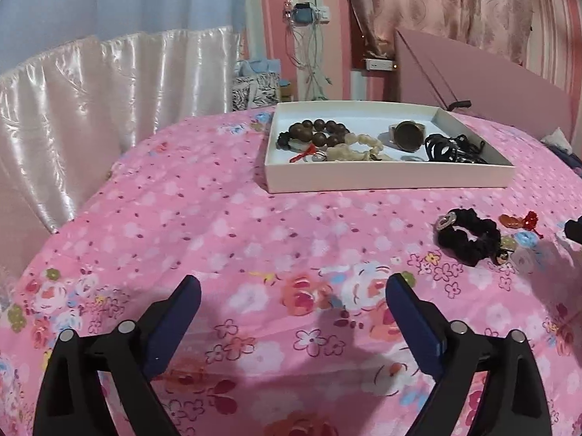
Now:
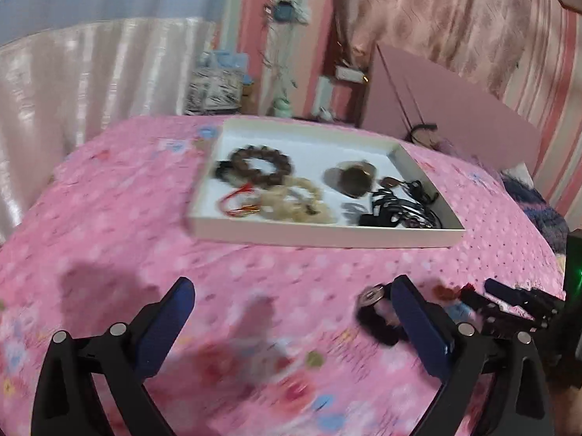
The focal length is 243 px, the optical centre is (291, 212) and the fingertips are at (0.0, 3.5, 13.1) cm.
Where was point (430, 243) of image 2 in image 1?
[488, 181]
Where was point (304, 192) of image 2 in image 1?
[365, 147]
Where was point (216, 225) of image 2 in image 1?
[291, 172]
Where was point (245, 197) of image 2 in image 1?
[311, 156]
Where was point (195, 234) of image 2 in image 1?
[269, 189]
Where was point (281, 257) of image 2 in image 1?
[356, 198]
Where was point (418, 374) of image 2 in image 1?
[506, 292]
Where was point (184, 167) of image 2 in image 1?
[247, 142]
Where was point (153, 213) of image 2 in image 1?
[224, 178]
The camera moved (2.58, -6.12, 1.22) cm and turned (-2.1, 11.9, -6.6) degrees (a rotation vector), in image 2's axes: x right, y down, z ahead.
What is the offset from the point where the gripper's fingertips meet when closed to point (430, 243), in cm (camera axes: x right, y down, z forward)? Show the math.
Match in image 1: (488, 181)
Lens distortion: too large to triangulate
Depth ≈ 26.5 cm
Right of the camera ≈ 17.3 cm
Down from the camera ≈ 3.8 cm
From the fingertips = (right, down, depth) − fingertips = (17.3, 3.8, 26.5) − (0.0, 3.5, 13.1) = (17.3, 0.3, 13.4) cm
Between the fingers? no
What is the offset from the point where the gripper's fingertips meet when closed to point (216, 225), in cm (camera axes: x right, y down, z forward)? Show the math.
Match in image 1: (291, 172)
Lens distortion: small
Without the rotation = (291, 172) rotated by (2.1, -11.9, 6.6) degrees = (245, 159)
Shift in y = 159 − 225 = -66 px
Pixels from centre = 159 − 212 = -53 px
Depth = (focal length × move down − pixels from centre × move ahead) / shift = (243 × (-6.12) − (-53) × 1.22) / (-66) = (-1487.16 − (-64.66)) / (-66) = -1422.5 / (-66) = 21.6 cm
Right of the camera ≈ -7.0 cm
Down from the camera ≈ 1.1 cm
From the fingertips = (right, down, depth) − fingertips = (-7.0, 1.1, 21.6) − (0.0, 3.5, 13.1) = (-7.0, -2.4, 8.5) cm
Between the fingers? no
